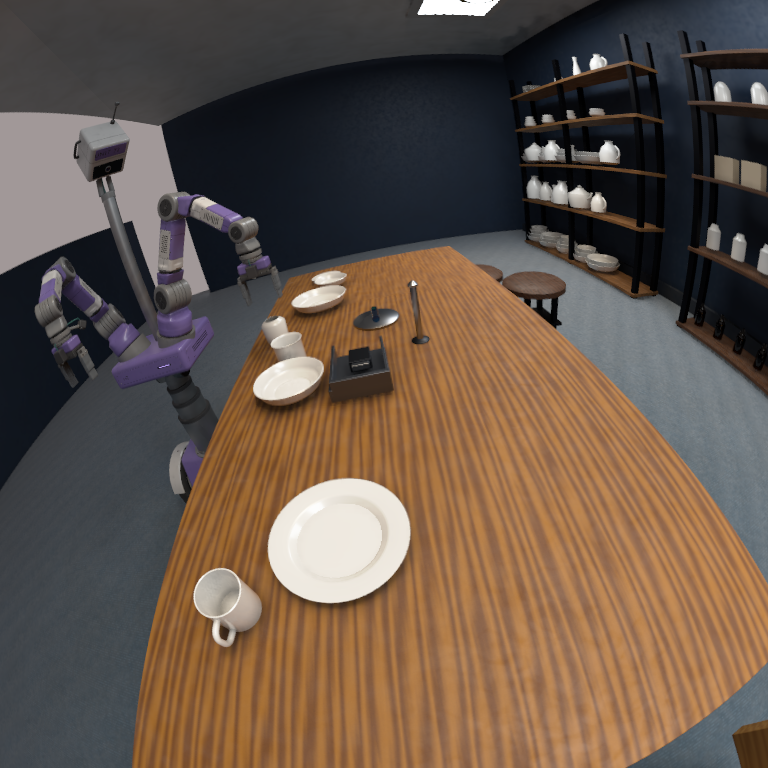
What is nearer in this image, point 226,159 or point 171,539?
point 171,539

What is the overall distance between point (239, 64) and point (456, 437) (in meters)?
5.25

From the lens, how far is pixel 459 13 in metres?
2.22

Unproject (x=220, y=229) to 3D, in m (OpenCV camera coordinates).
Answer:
(-0.483, -0.456, 0.865)

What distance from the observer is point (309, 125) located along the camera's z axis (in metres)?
4.45

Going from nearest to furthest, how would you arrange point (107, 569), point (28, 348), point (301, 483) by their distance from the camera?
1. point (301, 483)
2. point (107, 569)
3. point (28, 348)

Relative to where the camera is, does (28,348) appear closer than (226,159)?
Yes

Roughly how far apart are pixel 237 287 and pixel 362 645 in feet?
20.38

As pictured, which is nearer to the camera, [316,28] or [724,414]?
[724,414]

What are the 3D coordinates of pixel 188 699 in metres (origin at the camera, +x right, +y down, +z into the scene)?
(-0.311, 0.501, 0.315)

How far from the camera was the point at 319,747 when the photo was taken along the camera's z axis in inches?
10.52

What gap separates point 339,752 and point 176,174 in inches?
275.21

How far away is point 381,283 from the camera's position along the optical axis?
1.69 m

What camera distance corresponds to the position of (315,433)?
0.82m

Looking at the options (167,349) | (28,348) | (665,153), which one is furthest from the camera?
(28,348)

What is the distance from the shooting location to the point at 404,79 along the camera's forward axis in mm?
4105

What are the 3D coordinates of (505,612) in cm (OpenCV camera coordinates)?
(17.8, 33.5, 40.4)

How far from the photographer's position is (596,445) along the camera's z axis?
619mm

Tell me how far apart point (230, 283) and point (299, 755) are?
262.21 inches

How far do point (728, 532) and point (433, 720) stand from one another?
59.3 cm

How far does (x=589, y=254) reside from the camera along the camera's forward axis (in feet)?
11.37

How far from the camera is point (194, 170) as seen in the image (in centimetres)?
455.1

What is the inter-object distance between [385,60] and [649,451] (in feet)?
21.05
